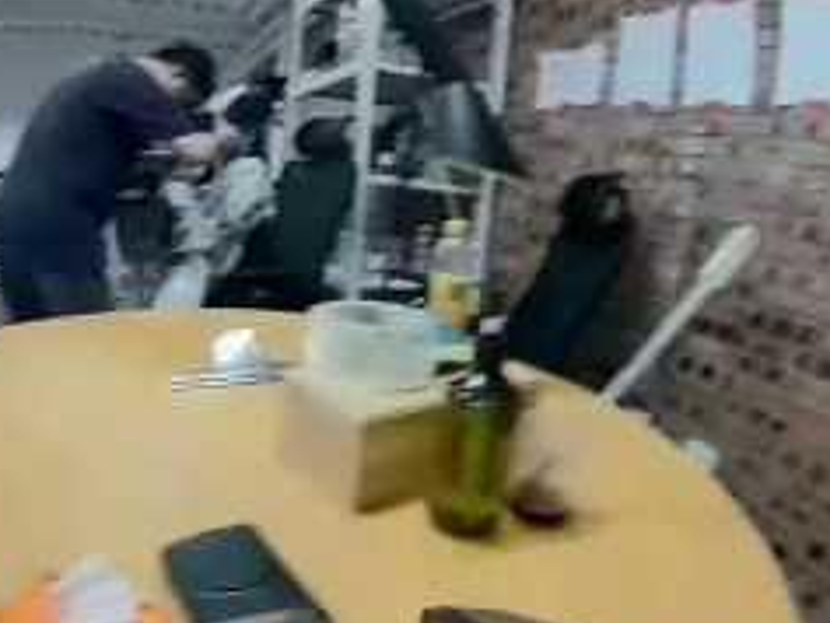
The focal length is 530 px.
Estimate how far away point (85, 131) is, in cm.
134.2
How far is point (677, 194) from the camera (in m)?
1.386
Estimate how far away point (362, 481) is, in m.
0.406
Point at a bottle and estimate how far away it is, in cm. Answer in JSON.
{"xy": [485, 400], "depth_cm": 36.1}
